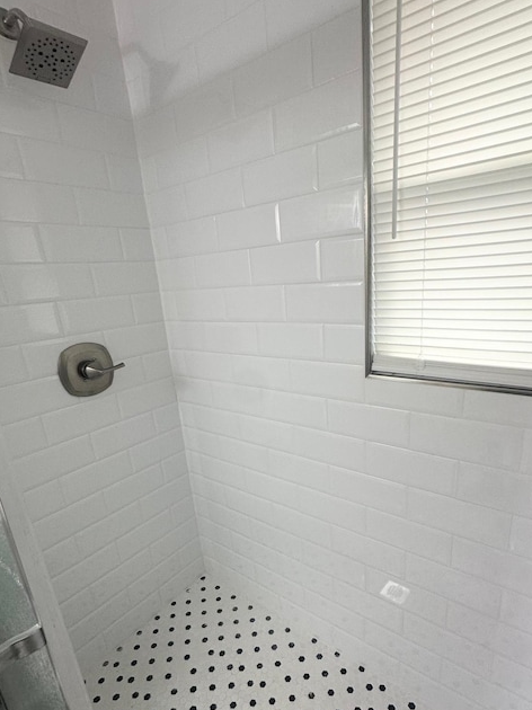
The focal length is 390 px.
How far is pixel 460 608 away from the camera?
1021 millimetres

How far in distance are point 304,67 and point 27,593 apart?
124 centimetres

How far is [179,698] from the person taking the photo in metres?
1.26

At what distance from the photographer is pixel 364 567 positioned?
1.22 m

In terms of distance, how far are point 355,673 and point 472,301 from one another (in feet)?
4.42

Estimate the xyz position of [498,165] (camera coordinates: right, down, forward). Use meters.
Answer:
(0.48, -0.38, 0.83)

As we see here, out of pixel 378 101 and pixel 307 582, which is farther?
pixel 307 582

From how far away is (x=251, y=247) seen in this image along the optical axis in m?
1.25

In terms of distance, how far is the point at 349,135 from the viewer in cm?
100

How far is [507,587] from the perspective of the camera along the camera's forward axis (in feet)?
3.05

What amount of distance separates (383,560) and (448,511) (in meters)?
0.31

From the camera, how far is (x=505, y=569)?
0.93 metres

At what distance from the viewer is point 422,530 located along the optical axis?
1.06 m

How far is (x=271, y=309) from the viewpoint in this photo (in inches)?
49.2

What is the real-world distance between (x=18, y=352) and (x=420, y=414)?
1171 millimetres

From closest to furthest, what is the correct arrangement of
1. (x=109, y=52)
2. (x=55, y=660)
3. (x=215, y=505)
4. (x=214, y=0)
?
(x=55, y=660), (x=214, y=0), (x=109, y=52), (x=215, y=505)

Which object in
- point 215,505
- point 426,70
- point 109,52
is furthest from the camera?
point 215,505

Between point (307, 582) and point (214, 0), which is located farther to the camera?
point (307, 582)

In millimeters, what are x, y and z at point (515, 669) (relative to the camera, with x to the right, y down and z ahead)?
(685, 865, 947)

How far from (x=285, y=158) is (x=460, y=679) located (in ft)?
5.26

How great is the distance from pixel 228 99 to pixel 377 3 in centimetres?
45

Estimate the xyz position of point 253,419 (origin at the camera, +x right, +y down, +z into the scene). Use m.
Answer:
(-0.04, 0.25, 1.41)

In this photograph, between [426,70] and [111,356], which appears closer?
[426,70]
